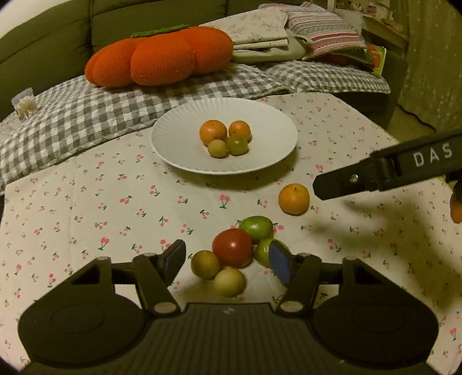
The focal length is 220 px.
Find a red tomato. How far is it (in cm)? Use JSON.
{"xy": [232, 247], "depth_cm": 18.4}
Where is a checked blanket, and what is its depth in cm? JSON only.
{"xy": [72, 115], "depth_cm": 32.0}
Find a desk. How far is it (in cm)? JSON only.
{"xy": [72, 202], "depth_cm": 25.4}
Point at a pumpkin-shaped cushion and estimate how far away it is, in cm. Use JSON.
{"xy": [162, 56], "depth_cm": 32.4}
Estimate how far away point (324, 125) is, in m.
0.388
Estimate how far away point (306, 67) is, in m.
0.534
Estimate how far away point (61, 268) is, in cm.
18.6
